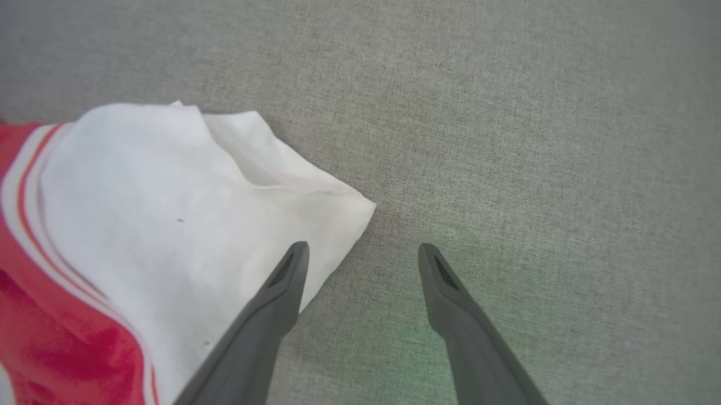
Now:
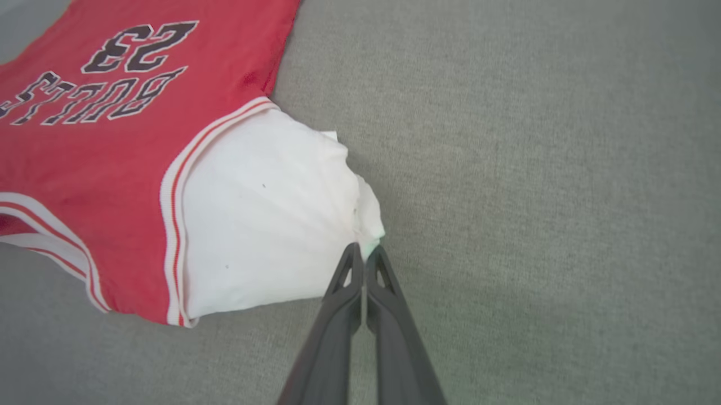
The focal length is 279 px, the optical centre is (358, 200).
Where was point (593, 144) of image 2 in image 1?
[619, 223]
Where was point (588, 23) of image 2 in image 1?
[626, 30]
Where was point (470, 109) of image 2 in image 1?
[471, 163]
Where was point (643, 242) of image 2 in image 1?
[653, 357]
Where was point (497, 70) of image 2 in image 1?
[510, 96]
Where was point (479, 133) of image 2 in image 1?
[480, 202]
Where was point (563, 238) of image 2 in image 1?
[570, 361]
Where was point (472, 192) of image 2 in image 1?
hidden
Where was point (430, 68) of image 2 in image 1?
[417, 84]
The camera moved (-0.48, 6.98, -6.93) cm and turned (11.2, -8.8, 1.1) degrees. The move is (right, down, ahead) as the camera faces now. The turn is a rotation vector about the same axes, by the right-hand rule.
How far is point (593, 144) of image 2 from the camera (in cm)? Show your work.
In image 1: (619, 223)
Lens distortion: too large to triangulate
Depth by eye ≈ 17.8 cm
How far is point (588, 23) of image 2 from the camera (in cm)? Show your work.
In image 1: (626, 30)
Lens distortion: too large to triangulate
Depth by eye ≈ 22.0 cm
